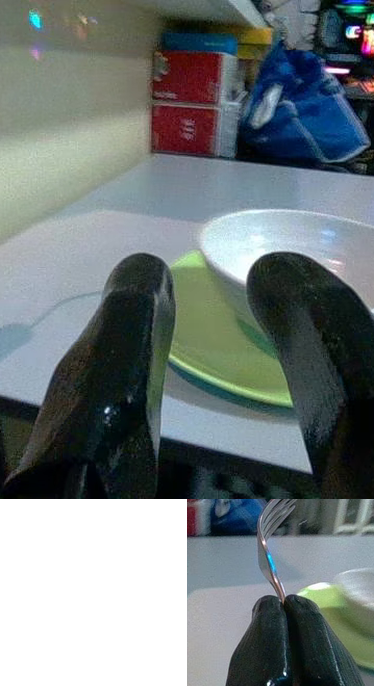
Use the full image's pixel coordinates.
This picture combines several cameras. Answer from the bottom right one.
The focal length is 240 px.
The spot at [367, 593] lies at roughly 16 in from the camera.
As the crow flies, the spot at [194, 640] to the spot at [206, 647] is 1 in.
For the spot at [194, 640] versus the spot at [299, 645], closer to the camera is the spot at [299, 645].
